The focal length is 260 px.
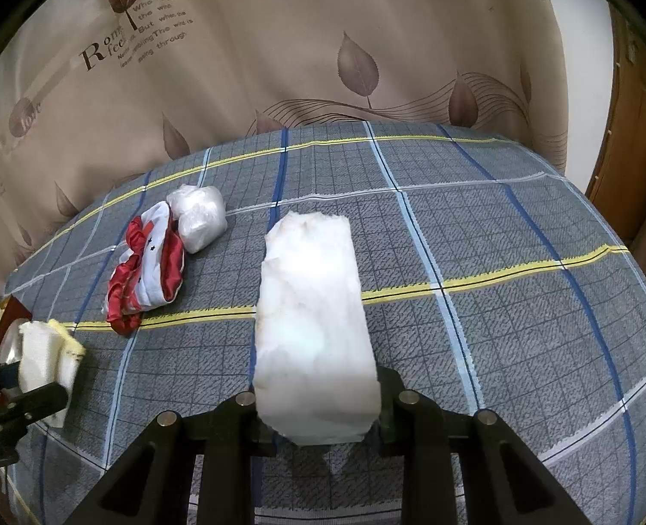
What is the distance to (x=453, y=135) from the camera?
0.962 feet

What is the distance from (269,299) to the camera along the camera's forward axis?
7.1 centimetres

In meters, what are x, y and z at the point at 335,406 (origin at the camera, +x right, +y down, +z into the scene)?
(0.003, 0.037, 0.061)

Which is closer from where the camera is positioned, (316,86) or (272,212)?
(272,212)

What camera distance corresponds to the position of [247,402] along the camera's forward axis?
7.3cm

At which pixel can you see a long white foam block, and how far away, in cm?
[314,324], 6.8 cm

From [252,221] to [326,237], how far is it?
5.74 inches

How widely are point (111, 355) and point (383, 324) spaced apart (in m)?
0.19

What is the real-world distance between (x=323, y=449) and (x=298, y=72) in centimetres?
37.2

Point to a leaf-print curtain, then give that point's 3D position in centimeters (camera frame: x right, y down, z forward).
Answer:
(326, 52), at (0.4, -26.5, 25.6)

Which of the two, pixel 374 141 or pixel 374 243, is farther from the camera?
pixel 374 141

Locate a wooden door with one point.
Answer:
(635,139)

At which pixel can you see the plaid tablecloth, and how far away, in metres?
[498, 268], 0.143 metres

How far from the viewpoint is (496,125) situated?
0.32m

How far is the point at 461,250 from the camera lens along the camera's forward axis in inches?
6.24

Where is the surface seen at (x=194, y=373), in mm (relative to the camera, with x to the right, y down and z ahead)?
(-73, 61, 126)

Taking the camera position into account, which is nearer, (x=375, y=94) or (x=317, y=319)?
(x=317, y=319)

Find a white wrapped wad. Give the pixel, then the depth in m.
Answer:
(199, 220), 0.181 m

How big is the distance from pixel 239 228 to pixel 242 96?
20.7 cm

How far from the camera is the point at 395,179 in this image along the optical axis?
0.23m

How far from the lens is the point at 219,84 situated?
0.27 metres

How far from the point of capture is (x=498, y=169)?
0.733 feet
